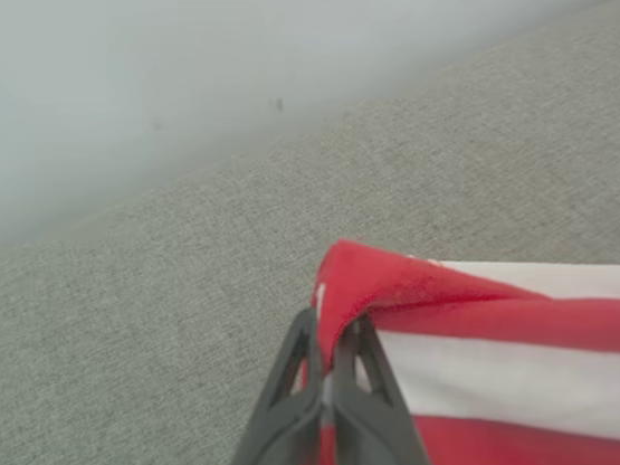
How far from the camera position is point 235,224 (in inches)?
9.00

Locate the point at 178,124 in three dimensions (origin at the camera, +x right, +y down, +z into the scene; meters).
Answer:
(-0.093, -0.076, 0.400)

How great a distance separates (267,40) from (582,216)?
261mm

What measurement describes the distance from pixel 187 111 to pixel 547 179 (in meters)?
0.257

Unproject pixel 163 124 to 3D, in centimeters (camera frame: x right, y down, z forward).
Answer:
(-10.2, -7.5, 39.4)

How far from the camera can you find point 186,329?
0.626 feet

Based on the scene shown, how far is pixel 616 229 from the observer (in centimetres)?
21.2

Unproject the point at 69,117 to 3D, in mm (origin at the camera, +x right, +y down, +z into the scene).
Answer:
(-152, -72, 356)

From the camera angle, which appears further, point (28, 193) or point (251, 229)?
point (28, 193)

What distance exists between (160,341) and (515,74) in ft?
0.753

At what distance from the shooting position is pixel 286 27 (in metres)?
0.401

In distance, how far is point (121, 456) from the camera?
0.158 meters

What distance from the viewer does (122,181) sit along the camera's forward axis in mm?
402

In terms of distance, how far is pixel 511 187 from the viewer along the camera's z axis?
0.232 metres

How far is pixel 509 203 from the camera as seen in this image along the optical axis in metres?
0.225

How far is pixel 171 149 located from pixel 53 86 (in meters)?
0.091

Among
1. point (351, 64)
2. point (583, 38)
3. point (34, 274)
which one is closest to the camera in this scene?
point (34, 274)

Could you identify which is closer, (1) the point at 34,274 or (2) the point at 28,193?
(1) the point at 34,274

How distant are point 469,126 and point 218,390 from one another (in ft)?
0.574

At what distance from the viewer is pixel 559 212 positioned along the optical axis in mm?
219

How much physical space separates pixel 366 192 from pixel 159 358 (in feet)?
0.365

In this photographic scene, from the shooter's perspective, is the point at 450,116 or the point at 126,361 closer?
the point at 126,361

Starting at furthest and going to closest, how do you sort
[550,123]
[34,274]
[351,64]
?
1. [351,64]
2. [550,123]
3. [34,274]
